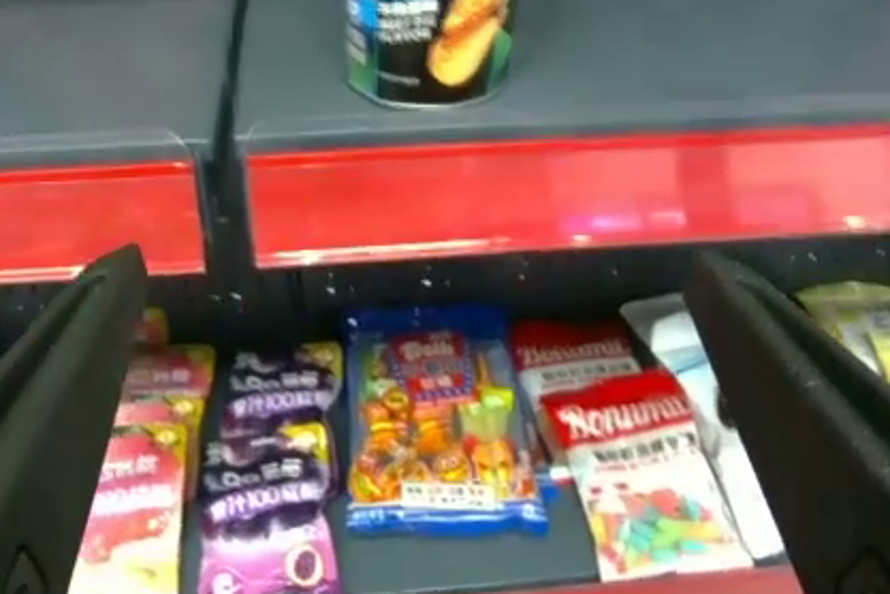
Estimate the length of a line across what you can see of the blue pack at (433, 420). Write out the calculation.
Actual span ~ 15.0 cm
Opposite edges: (353, 422), (522, 419)
Span in pixels = sqrt((522 - 353)**2 + (422 - 419)**2) = 169 px
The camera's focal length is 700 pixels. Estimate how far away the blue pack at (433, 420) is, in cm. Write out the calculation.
Depth = focal length * actual span / span in pixels = 700 * 15.0 / 169 = 62.1 cm
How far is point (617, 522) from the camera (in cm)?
56.9
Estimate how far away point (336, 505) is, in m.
0.585
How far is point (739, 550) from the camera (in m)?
0.564
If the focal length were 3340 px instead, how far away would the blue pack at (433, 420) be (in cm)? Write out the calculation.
Depth = focal length * actual span / span in pixels = 3340 * 15.0 / 169 = 296.4 cm
